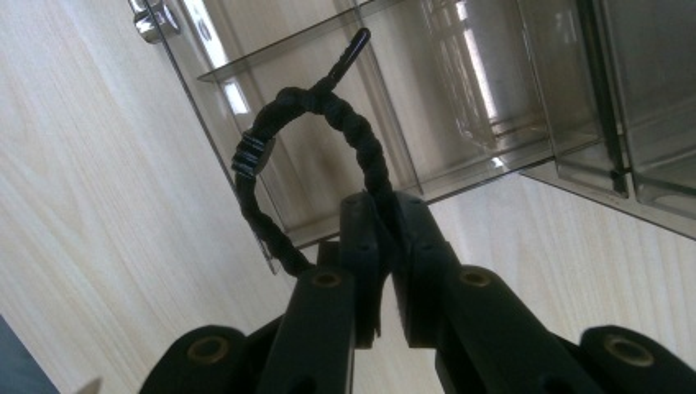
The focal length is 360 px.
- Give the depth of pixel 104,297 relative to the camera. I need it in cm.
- about 17.9 centimetres
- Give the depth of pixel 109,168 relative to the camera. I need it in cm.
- about 16.1 centimetres
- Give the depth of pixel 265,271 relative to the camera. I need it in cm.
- about 17.7 centimetres
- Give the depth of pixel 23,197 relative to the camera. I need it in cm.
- about 16.4 centimetres
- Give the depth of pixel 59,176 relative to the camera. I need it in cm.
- about 16.2 centimetres
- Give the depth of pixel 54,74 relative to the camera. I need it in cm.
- about 15.0 centimetres
